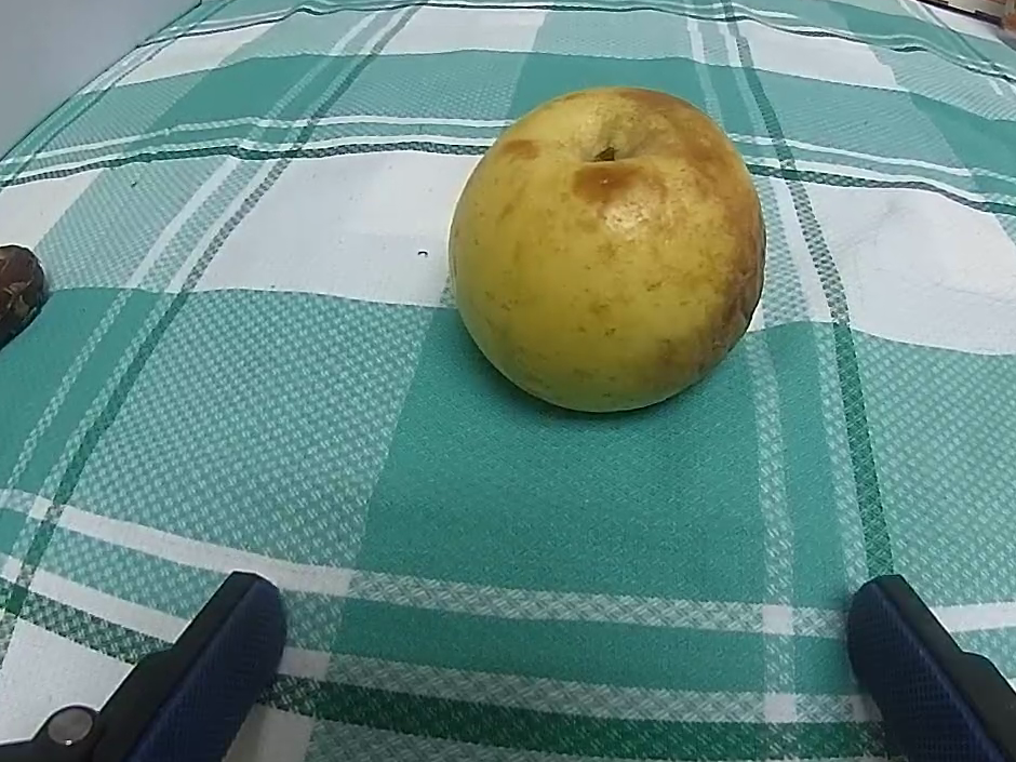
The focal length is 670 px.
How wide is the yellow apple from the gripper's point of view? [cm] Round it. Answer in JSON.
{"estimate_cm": 6}
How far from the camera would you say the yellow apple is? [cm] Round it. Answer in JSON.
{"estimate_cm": 11}
